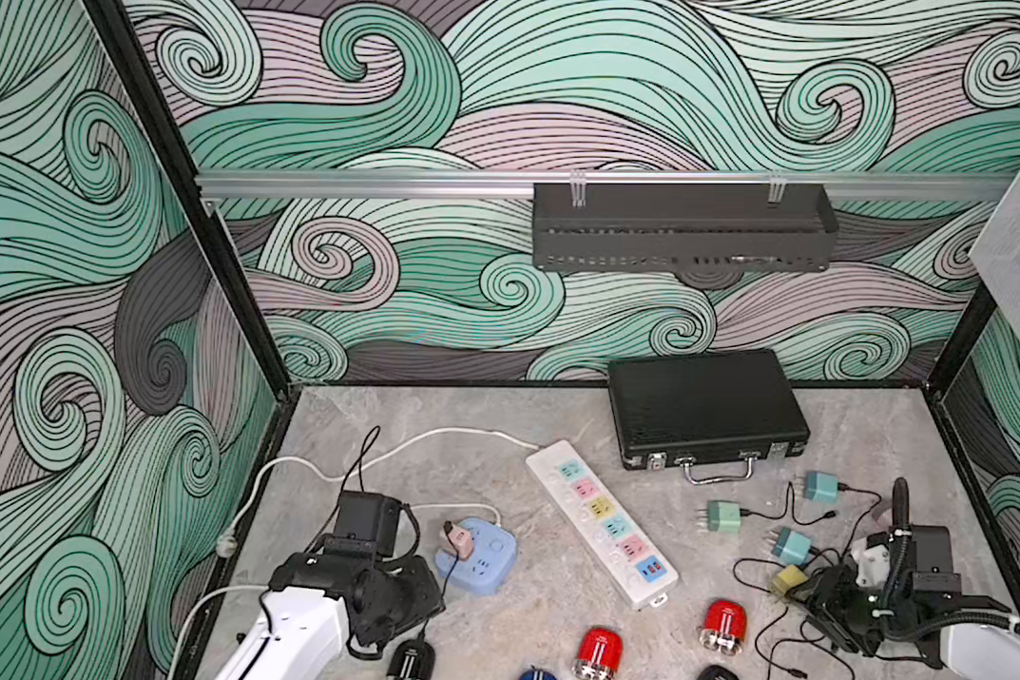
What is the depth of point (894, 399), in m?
1.225
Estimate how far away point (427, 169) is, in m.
0.971
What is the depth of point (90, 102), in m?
0.803
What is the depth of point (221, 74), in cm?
87.4
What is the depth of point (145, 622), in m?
0.897
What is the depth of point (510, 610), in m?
0.961
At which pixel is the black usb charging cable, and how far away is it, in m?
(790, 512), 1.056 m
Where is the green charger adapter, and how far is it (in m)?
(723, 517), 1.034 m
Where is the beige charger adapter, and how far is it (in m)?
(458, 541), 0.942 m
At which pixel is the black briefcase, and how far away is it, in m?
(715, 432), 1.079 m
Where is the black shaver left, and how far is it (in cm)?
(411, 670), 87.1 cm
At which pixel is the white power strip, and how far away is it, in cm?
(644, 573), 96.2 cm
